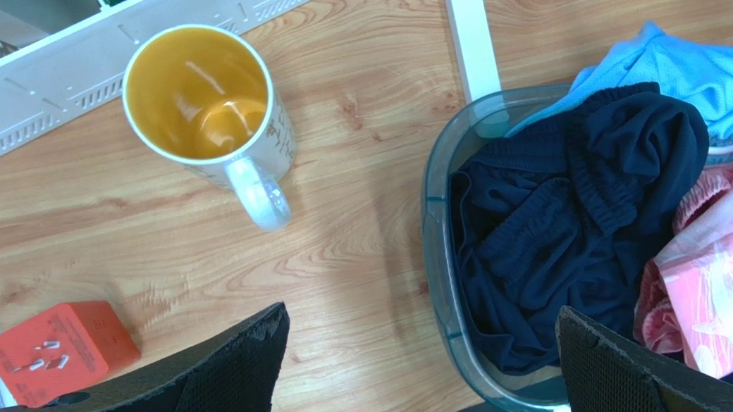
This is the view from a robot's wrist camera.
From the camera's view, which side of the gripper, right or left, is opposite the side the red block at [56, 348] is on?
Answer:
Right.
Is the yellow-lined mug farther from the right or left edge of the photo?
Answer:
Right.
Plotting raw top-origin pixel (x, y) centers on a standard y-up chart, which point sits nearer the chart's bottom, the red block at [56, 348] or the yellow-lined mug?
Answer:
The yellow-lined mug.
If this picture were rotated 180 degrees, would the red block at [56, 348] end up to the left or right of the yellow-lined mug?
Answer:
Right.
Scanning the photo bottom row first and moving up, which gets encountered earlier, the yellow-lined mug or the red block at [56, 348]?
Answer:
The red block.
